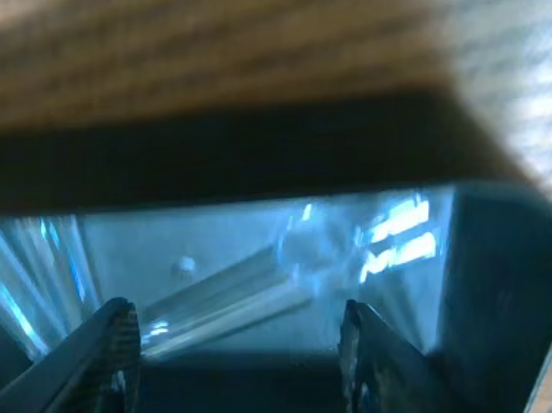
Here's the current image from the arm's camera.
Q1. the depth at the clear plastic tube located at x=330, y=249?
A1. 0.14 m

